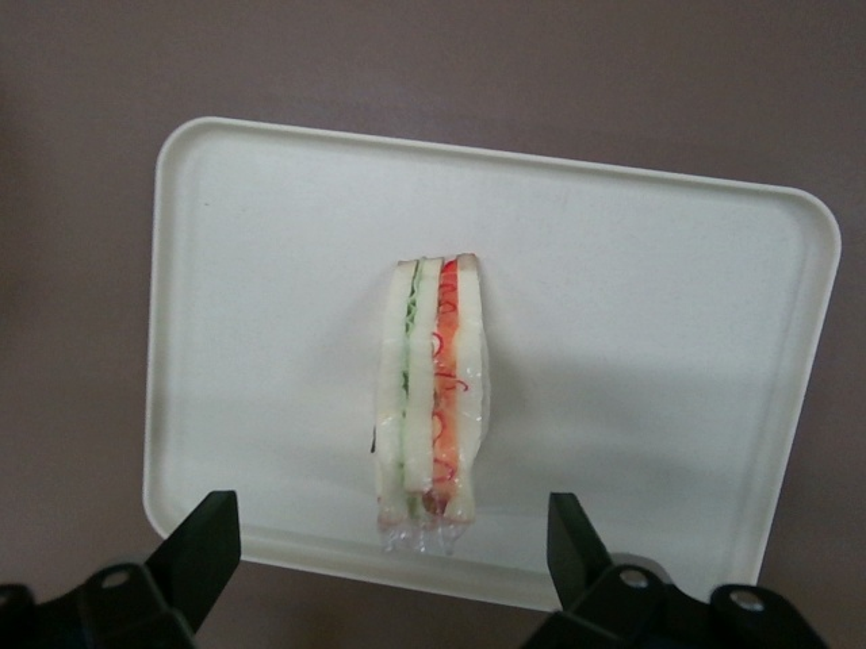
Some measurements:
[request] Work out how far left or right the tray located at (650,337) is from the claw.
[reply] Right 0.136 m
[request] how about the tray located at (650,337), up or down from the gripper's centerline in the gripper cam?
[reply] Up
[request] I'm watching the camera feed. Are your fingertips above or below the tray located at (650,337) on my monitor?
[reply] Below
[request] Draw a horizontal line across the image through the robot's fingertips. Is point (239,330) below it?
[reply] No
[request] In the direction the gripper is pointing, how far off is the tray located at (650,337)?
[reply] 0.143 m
